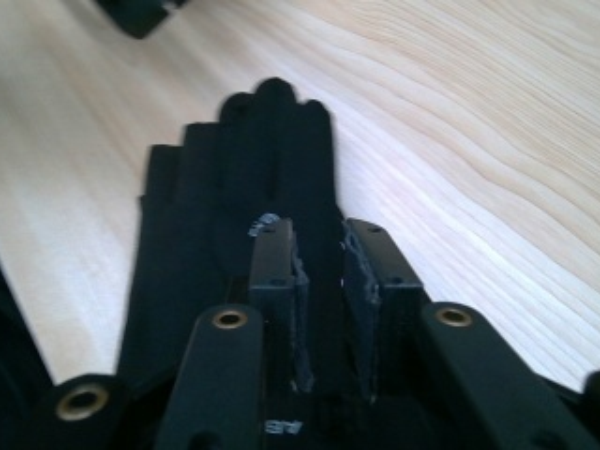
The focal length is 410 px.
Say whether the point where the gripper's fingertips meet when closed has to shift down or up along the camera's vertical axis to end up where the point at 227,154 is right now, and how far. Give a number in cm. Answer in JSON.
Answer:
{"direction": "up", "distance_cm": 4.4}

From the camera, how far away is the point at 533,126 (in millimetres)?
231

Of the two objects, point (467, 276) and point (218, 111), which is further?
point (218, 111)

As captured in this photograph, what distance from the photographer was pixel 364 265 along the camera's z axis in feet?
0.292

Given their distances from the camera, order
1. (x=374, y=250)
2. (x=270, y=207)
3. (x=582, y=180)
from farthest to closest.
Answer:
1. (x=582, y=180)
2. (x=270, y=207)
3. (x=374, y=250)

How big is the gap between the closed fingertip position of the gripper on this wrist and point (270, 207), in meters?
0.081

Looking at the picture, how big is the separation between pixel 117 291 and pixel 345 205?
4.81 inches

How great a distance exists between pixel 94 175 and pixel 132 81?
0.238 feet

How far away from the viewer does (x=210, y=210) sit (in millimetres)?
191

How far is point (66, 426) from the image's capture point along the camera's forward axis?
5.1 centimetres

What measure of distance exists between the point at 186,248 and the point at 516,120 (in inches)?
7.61

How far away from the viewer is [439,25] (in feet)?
0.881

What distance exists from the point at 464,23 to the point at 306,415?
261mm

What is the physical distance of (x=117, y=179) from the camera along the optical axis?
0.739 feet

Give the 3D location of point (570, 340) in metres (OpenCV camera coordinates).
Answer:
(0.118, 0.050, 0.181)

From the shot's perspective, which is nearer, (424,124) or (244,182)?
(244,182)

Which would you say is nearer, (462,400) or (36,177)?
(462,400)

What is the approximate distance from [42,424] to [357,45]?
0.867ft

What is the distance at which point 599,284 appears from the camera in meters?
0.192

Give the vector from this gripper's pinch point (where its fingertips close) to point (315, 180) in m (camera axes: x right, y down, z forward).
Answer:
(0.003, -0.029, 0.080)

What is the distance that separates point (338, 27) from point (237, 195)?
0.497 feet

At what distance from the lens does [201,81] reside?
25.5 cm

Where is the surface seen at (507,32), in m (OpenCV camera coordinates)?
(0.132, -0.123, 0.263)

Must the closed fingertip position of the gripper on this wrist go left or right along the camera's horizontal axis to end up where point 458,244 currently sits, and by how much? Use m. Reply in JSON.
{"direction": "right", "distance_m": 0.073}

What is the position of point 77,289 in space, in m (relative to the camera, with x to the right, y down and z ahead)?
(-0.110, 0.032, 0.196)

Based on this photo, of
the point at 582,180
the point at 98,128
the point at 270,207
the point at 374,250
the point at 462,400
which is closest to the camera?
the point at 462,400

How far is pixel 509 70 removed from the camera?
0.250 metres
